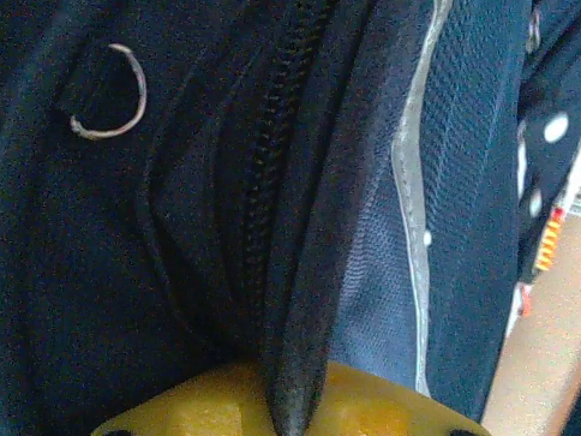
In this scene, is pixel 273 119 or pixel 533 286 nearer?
pixel 273 119

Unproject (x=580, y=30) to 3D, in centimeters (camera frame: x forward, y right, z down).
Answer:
(25.6, 15.5, -10.0)

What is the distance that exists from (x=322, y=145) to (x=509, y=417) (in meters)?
0.86

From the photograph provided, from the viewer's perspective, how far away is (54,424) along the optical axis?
76 millimetres

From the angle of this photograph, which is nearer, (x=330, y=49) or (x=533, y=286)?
(x=330, y=49)

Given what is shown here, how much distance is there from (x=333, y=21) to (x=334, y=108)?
0.046 ft

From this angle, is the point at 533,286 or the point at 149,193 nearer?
the point at 149,193

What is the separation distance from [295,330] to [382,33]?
0.04 m

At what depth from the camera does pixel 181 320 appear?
3.30 inches

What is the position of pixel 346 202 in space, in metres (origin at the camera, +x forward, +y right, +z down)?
(0.065, 0.008, -0.002)

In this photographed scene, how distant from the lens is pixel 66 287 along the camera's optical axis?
0.250 ft

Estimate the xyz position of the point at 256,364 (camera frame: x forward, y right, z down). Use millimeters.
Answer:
(85, -6, 26)

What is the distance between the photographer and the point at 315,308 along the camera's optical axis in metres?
0.07

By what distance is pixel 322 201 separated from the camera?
0.07m

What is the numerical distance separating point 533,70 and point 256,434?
247 millimetres

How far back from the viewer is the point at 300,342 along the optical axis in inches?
2.61

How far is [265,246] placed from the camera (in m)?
0.07

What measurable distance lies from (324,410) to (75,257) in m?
0.05

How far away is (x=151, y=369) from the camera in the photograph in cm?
8.3

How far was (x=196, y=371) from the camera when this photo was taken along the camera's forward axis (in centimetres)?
8.7

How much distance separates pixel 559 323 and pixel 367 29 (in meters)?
0.87
